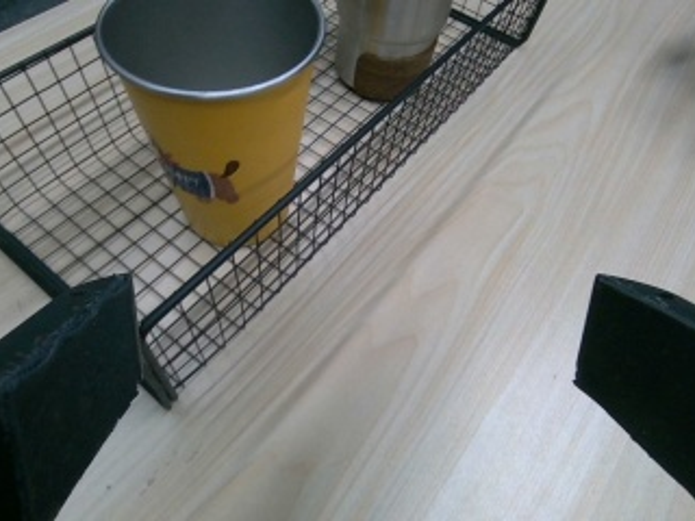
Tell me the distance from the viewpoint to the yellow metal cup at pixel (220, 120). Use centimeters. 16.5
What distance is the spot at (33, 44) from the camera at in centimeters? 32.8
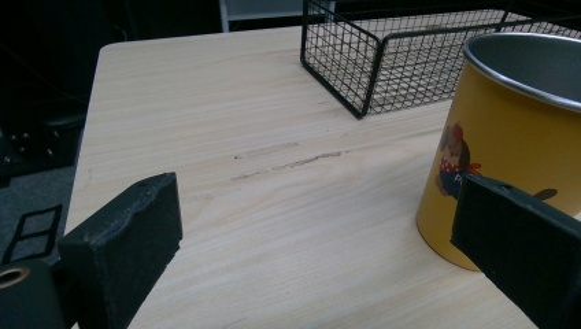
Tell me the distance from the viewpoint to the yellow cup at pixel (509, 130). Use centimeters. 11.6
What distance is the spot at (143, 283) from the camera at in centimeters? 7.0
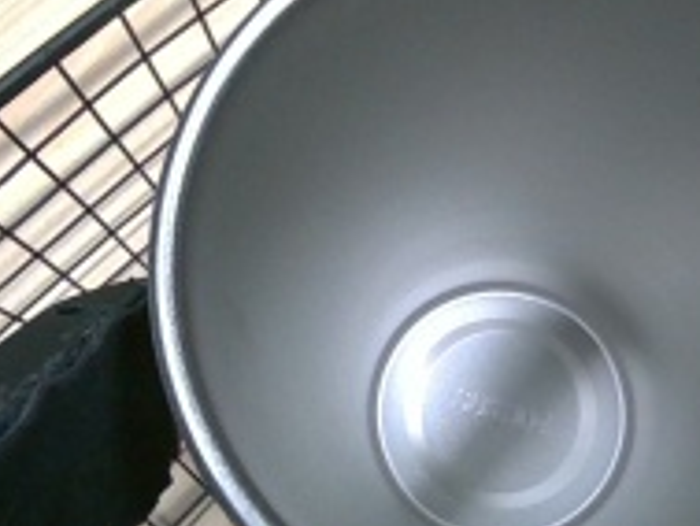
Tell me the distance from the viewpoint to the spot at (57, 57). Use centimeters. 13.8
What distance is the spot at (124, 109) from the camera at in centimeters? 22.0
